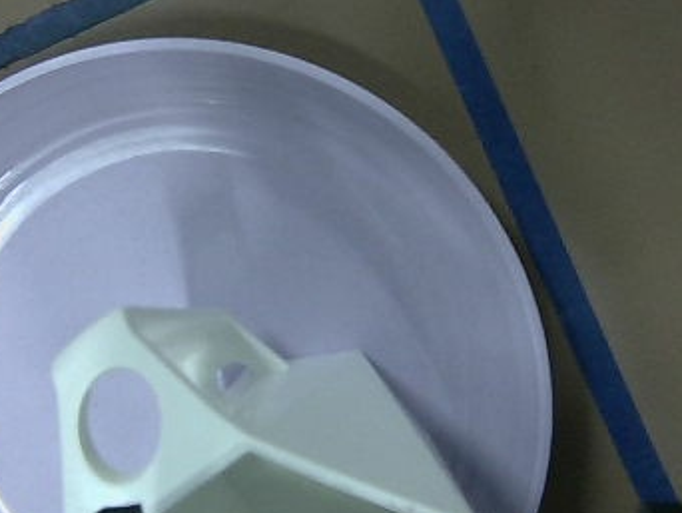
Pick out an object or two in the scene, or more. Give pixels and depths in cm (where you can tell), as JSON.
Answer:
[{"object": "lavender plate", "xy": [280, 190], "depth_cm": 26.2}, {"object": "white faceted cup", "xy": [280, 508]}]

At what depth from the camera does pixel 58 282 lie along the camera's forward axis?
0.886 feet

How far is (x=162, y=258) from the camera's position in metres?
0.268

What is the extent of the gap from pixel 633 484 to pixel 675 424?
0.071 ft

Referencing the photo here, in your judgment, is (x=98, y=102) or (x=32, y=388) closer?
(x=98, y=102)

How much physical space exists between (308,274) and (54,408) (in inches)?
3.38

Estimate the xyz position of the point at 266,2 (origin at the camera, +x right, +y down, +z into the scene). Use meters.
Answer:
(-0.021, -0.072, 0.257)

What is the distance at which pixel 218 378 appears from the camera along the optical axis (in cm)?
26.8

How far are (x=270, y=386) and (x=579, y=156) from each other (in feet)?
0.356

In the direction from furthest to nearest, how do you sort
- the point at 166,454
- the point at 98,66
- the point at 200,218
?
the point at 200,218 → the point at 98,66 → the point at 166,454

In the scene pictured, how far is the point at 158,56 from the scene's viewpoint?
0.241m

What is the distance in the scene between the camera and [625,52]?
0.255 metres

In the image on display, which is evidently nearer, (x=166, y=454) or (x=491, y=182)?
(x=166, y=454)

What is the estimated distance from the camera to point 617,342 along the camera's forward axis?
0.270 m

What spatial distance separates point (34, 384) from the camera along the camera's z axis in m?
0.276

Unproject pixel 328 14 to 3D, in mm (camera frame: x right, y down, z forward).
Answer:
(-4, -68, 257)

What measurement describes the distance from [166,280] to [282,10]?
0.085 m

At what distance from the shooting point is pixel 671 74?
0.840 ft
